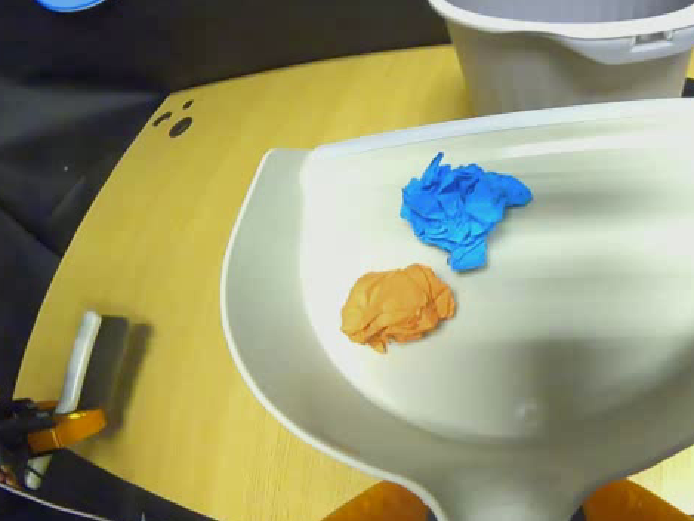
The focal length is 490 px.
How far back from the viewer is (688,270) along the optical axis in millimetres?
123

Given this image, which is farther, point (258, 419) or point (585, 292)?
point (258, 419)

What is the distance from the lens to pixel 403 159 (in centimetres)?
18.6

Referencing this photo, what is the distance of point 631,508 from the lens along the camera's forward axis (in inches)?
3.34

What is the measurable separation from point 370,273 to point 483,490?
96 millimetres

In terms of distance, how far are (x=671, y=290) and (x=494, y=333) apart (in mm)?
61

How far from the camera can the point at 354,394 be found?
0.512 ft

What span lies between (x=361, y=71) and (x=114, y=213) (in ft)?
1.478

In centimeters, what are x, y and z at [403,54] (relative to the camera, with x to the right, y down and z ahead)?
(6.1, -33.0, 61.4)

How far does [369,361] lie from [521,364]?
53 millimetres

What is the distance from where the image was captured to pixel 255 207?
0.599ft

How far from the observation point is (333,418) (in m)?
0.138

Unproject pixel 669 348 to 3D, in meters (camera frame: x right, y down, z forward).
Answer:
(0.096, 0.032, 0.118)

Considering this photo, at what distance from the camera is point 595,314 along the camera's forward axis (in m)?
0.134

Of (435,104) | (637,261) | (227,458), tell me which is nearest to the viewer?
(637,261)

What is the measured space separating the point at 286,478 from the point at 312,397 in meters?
0.263

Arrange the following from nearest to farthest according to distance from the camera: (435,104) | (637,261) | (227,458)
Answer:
(637,261) < (227,458) < (435,104)

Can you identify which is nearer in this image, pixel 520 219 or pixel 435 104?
pixel 520 219

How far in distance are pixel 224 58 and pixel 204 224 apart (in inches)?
12.39

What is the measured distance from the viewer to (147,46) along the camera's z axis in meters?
0.638

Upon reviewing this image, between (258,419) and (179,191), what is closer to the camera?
(258,419)

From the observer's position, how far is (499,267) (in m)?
0.157

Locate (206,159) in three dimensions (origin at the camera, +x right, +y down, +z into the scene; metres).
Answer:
(-0.211, -0.159, 0.653)
